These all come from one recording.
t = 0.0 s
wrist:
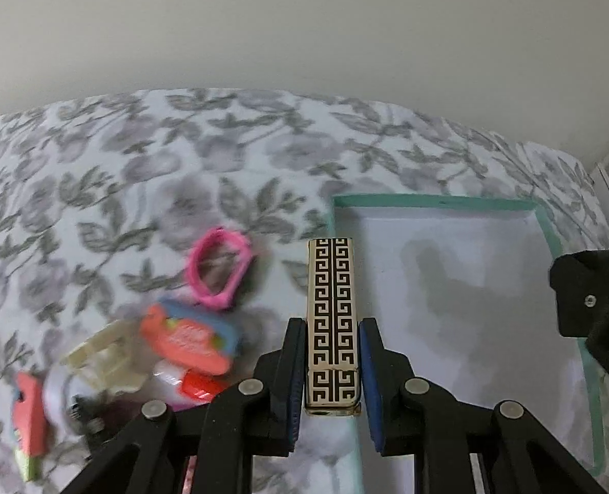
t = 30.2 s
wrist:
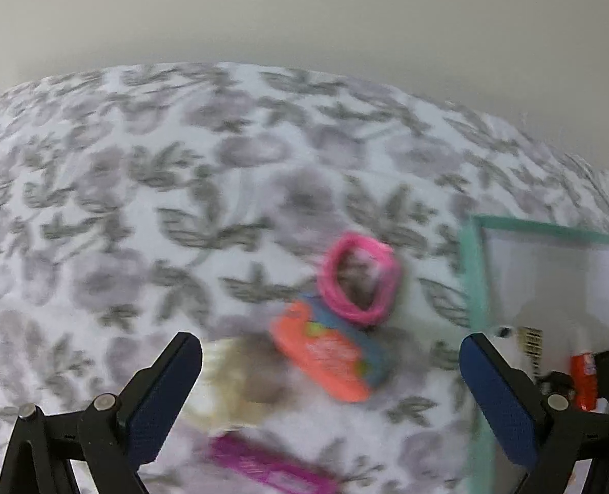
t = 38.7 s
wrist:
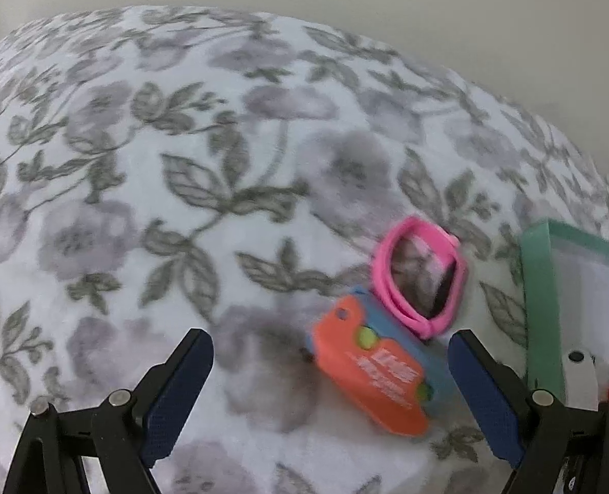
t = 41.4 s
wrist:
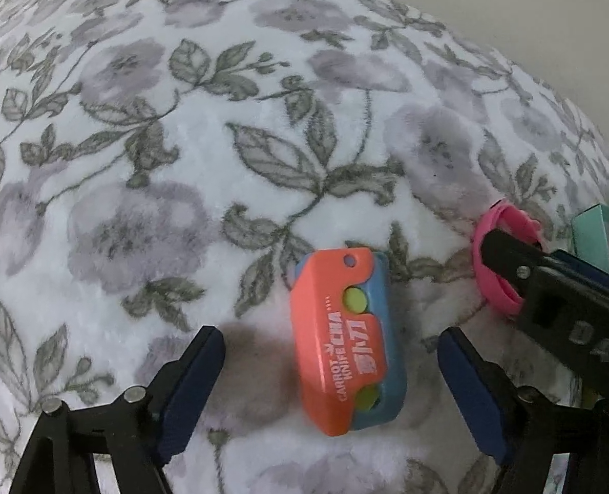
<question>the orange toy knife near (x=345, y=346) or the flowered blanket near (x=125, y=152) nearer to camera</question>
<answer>orange toy knife</answer>
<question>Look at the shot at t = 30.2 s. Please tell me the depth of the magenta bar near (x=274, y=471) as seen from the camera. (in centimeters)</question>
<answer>15.3</answer>
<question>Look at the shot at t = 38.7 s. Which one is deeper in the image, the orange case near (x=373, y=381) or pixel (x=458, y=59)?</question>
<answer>pixel (x=458, y=59)</answer>
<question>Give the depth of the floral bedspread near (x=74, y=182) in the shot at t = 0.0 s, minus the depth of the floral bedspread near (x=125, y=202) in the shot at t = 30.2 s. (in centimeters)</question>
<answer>3.7</answer>
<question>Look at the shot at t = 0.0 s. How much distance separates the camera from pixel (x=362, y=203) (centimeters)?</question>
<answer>25.9</answer>
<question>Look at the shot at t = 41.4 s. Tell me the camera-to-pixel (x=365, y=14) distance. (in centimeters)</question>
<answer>21.0</answer>
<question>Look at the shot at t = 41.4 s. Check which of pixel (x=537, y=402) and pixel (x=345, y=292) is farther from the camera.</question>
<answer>pixel (x=345, y=292)</answer>
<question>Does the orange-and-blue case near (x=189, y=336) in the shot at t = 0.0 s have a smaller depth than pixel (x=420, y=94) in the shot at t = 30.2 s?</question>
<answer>yes</answer>
